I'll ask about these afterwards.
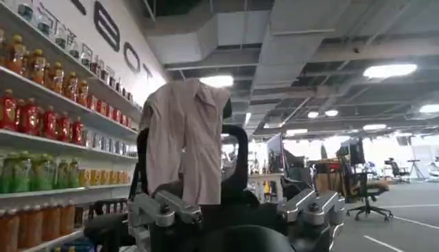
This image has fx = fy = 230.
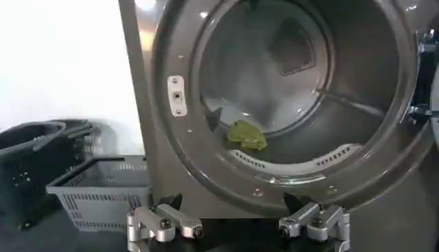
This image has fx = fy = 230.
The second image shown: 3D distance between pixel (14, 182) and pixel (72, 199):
1 centimetre
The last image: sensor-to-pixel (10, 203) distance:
3 centimetres
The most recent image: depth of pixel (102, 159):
4 centimetres
